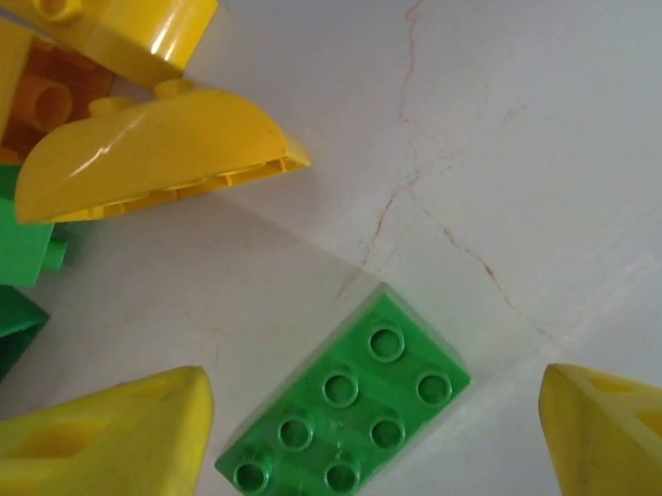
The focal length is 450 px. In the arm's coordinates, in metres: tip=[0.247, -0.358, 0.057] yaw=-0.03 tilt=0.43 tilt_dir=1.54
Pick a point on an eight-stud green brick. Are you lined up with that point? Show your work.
Eight-stud green brick: at (388, 375)
Spot straight below the gripper: (375, 360)
Gap right in the picture ≈ 0.003 m
Gap up in the picture ≈ -0.004 m
Picture right, in the arm's axes = (cos(yaw), sin(yaw)) = (cos(-0.03), sin(-0.03)) = (1.000, -0.030)
Picture up, in the arm's axes = (-sin(yaw), cos(yaw)) = (0.030, 1.000)
Move = gap right × picture right + gap up × picture up = 0.003 × (1.000, -0.030) + (-0.004) × (0.030, 1.000) = (0.003, -0.004) m
New position = tip + move = (0.247, -0.358) + (0.003, -0.004) = (0.250, -0.362) m
Length of the move = √(0.003² + (-0.004)²) = 0.005 m
Lined up (within 0.02 m)? 0.005 < 0.02, so yes
